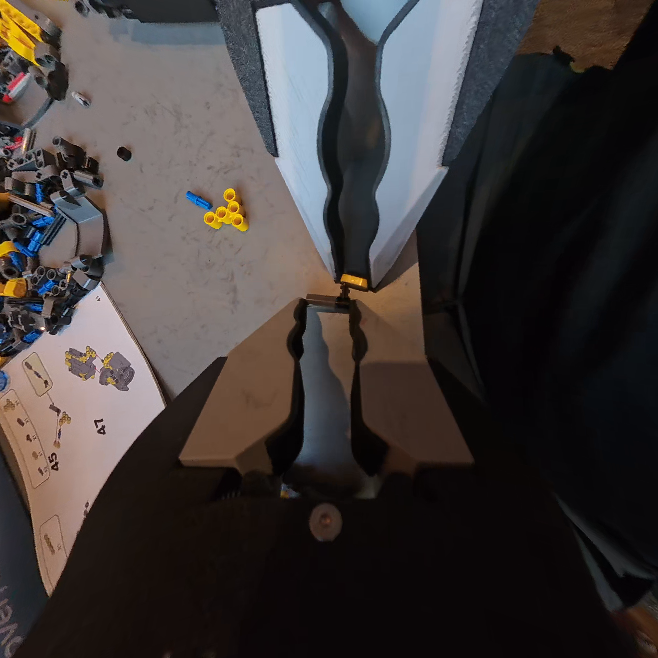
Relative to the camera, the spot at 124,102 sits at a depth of 19 centimeters.
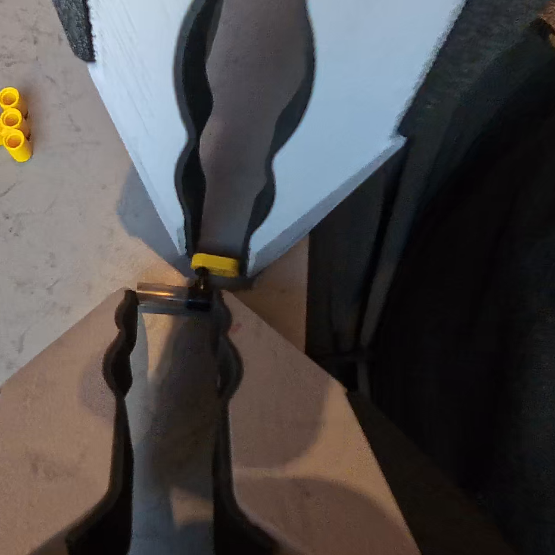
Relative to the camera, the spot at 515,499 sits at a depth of 16 centimeters.
